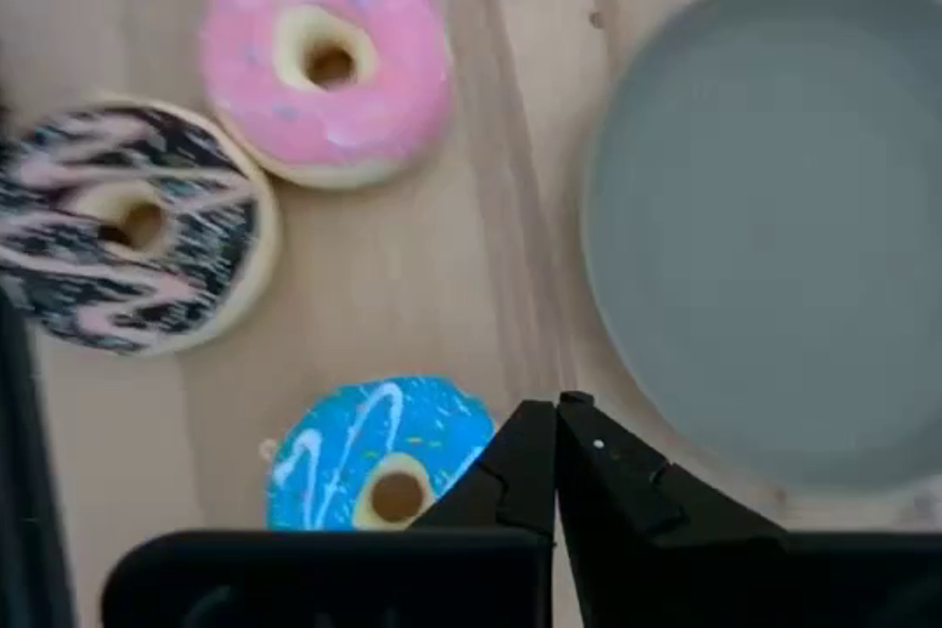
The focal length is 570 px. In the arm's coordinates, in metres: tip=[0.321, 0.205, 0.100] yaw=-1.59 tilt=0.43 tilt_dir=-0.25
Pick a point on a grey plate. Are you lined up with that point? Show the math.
Grey plate: pixel (810, 227)
Where the gripper would land: (494, 382)
Offset right in the image: about 0.133 m
Offset up in the image: about 0.065 m
Image right, in the arm's axes = (cos(yaw), sin(yaw)) = (cos(-1.59), sin(-1.59)) = (-0.019, -1.000)
Image up, in the arm's axes = (-sin(yaw), cos(yaw)) = (1.000, -0.019)
Move = offset right * image right + offset up * image up = 0.133 * (-0.019, -1.000) + 0.065 * (1.000, -0.019) = (0.062, -0.134) m
Target = tip + move = (0.321, 0.205) + (0.062, -0.134) = (0.383, 0.071) m
Length of the move = sqrt(0.062^2 + (-0.134)^2) = 0.148 m
Lined up (within 0.02 m)? 0.148 >= 0.02, so no
